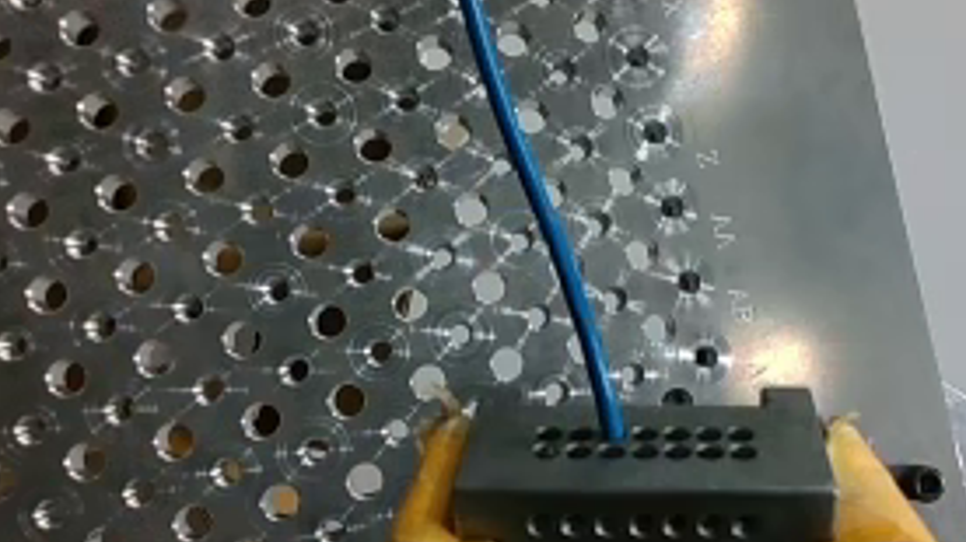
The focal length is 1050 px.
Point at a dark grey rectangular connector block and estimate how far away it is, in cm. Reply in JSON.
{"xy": [701, 494], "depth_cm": 10.9}
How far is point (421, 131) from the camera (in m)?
0.262
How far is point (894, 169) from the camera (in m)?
0.300
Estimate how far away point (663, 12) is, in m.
0.274
